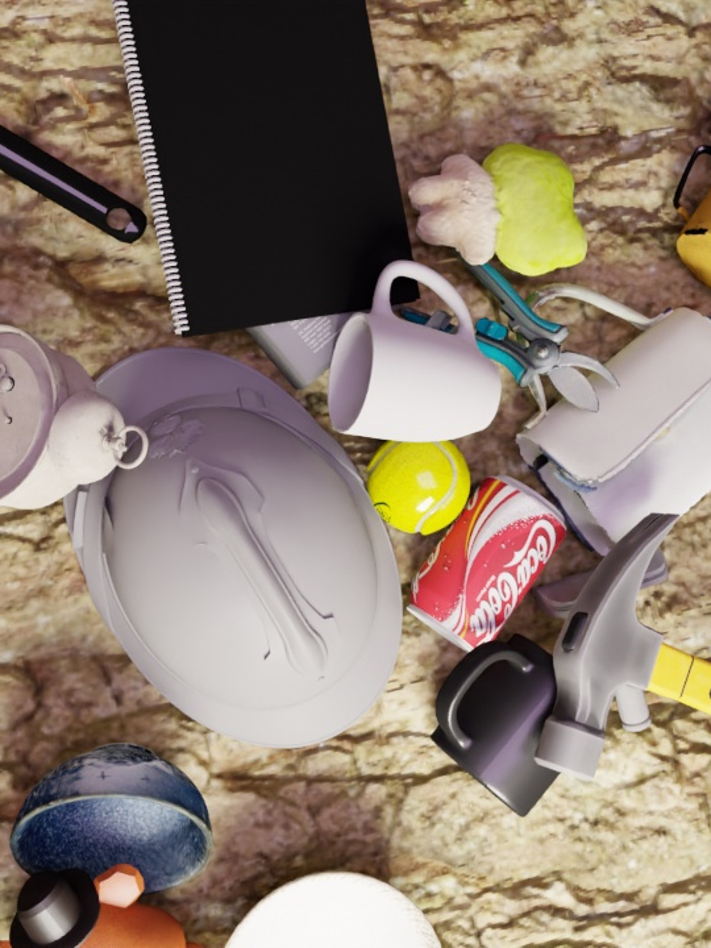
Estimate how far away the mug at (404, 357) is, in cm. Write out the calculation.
Edges: (416, 262), (417, 443)
Actual size across the line of sight ~ 10.8 cm
Size in the image = sqrt((417 - 416)**2 + (443 - 262)**2) = 181 px
Focal length ~ 1210 px
Depth = focal length * actual size / size in the image = 1210 * 10.8 / 181 = 72.2 cm
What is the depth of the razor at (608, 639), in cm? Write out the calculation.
Edges: (632, 526), (632, 731)
Actual size across the line of sight ~ 13.7 cm
Size in the image = 731 - 526 = 205 px
Depth = focal length * actual size / size in the image = 1210 * 13.7 / 205 = 80.9 cm
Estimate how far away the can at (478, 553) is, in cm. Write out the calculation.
Edges: (536, 491), (437, 633)
Actual size across the line of sight ~ 11.1 cm
Size in the image = sqrt((536 - 437)**2 + (633 - 491)**2) = 173 px
Depth = focal length * actual size / size in the image = 1210 * 11.1 / 173 = 77.6 cm
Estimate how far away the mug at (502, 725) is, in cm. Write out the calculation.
Edges: (520, 635), (520, 816)
Actual size across the line of sight ~ 11.4 cm
Size in the image = 816 - 635 = 181 px
Depth = focal length * actual size / size in the image = 1210 * 11.4 / 181 = 76.2 cm
